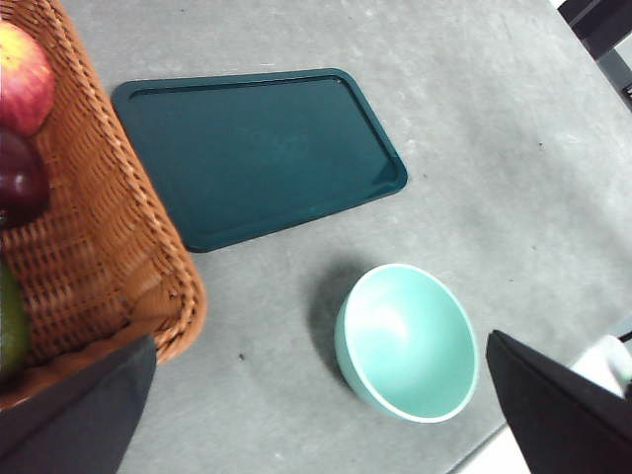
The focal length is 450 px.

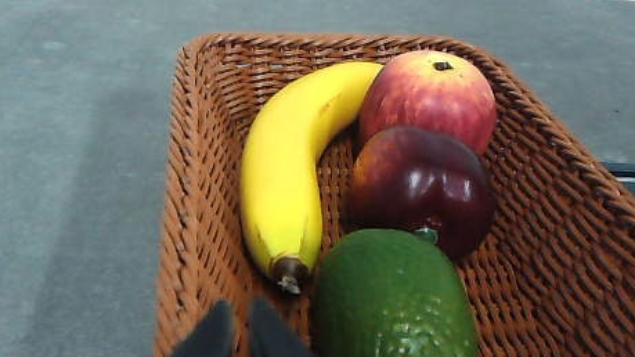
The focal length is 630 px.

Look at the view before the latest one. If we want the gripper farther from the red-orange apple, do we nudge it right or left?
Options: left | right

right

